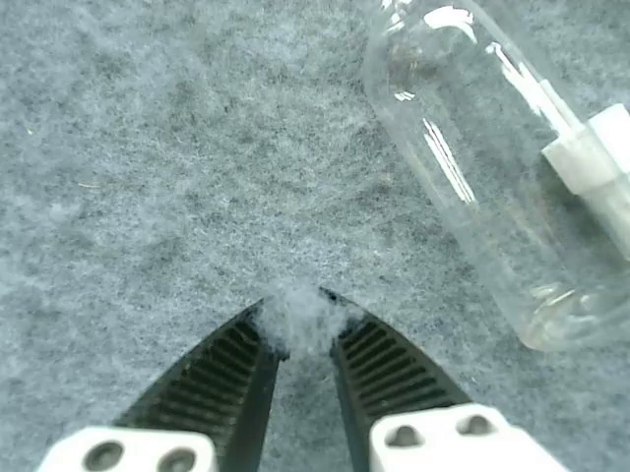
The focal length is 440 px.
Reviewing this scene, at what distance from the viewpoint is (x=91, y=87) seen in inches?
5.66

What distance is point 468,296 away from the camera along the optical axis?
0.136 metres

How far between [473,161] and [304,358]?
0.080 metres

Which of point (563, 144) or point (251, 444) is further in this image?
point (563, 144)

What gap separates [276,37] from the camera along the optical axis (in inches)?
5.66

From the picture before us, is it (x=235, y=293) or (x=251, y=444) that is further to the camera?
(x=235, y=293)

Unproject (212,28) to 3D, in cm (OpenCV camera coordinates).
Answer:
(-3.3, -6.7, 14.4)

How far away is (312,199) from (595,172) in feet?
0.262

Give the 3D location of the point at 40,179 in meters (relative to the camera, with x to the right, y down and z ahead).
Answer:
(-0.087, -0.018, 0.142)

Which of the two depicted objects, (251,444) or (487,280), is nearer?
(251,444)

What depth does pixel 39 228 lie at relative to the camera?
0.460ft

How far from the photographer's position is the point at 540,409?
134 mm

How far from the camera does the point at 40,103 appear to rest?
0.144m

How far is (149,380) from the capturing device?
0.447 ft

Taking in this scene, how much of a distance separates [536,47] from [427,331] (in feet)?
0.318

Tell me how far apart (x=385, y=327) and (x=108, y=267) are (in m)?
0.087

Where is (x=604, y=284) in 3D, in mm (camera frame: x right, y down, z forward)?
(89, 15, 136)

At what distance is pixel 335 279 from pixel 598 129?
0.277ft

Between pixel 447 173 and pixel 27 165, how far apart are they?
0.437ft

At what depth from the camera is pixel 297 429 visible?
0.440 ft

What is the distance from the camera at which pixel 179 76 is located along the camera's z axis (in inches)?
5.64
